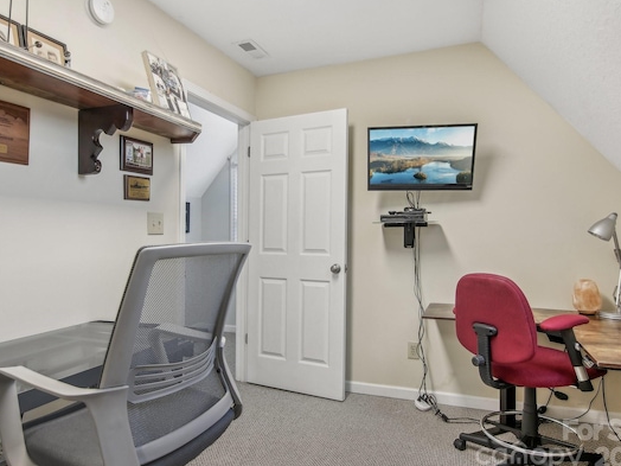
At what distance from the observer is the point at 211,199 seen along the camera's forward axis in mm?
5023

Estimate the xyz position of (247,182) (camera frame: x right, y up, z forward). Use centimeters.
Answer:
(-51, 41, 326)

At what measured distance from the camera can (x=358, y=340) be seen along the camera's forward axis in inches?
121

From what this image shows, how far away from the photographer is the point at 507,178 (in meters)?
2.74

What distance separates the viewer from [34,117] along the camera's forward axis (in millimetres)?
1685

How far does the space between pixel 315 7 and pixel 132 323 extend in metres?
2.12

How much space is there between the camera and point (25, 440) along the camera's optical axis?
3.64 feet

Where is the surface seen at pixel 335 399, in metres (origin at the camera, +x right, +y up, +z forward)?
(0.18, -1.19, 2.89)

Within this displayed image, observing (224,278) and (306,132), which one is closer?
(224,278)

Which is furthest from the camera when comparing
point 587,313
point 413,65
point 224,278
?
point 413,65

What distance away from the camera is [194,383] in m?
1.26

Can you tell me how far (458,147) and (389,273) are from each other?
100 cm

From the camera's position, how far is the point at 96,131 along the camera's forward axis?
1827 mm

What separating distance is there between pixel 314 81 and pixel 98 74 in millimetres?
1706

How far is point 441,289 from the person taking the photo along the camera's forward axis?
2.87 meters

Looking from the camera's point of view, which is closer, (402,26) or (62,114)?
(62,114)

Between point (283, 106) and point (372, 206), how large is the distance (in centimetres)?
112

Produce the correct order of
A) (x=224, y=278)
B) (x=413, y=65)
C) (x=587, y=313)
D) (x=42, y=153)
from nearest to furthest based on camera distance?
(x=224, y=278)
(x=42, y=153)
(x=587, y=313)
(x=413, y=65)

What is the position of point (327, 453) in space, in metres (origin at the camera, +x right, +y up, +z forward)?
(0.09, -1.19, 2.19)

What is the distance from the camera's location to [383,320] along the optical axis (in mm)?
3021

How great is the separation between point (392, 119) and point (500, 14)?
95 cm

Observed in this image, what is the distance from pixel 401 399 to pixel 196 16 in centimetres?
289

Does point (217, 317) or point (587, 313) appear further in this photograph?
point (587, 313)
